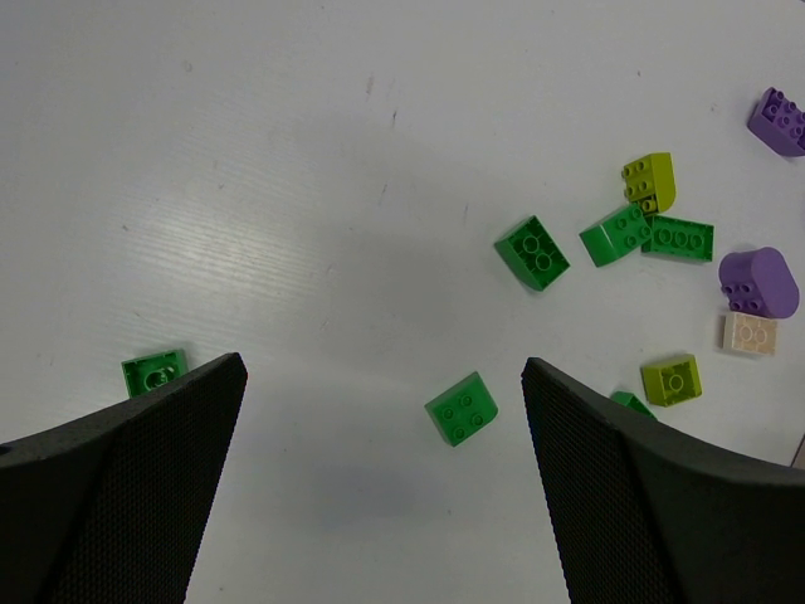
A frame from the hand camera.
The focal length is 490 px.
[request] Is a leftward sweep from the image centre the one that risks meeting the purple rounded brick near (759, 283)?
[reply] no
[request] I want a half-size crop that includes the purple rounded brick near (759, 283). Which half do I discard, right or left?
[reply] left
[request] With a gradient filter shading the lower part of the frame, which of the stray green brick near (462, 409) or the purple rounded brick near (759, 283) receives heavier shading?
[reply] the stray green brick
